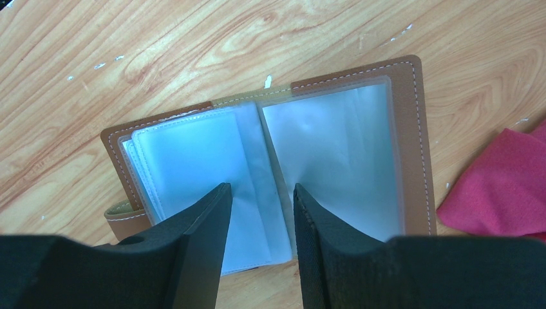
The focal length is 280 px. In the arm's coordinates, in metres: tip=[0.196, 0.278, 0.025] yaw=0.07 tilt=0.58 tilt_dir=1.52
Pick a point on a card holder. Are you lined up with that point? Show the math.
Card holder: pixel (326, 132)
Going straight down, the gripper lands at: (259, 189)
Gap right in the image ≈ 0.034 m
Gap up in the image ≈ 0.031 m
Image right, in the arm's axes = (cos(yaw), sin(yaw)) = (cos(0.07), sin(0.07)) = (0.998, 0.070)
Image up, in the arm's axes = (-sin(yaw), cos(yaw)) = (-0.070, 0.998)
Move = gap right * image right + gap up * image up = 0.034 * (0.998, 0.070) + 0.031 * (-0.070, 0.998) = (0.032, 0.033) m
Target = tip + move = (0.196, 0.278) + (0.032, 0.033) = (0.228, 0.311) m
Distance to move = sqrt(0.032^2 + 0.033^2) = 0.046 m
Lined up (within 0.02 m)? 0.046 >= 0.02, so no
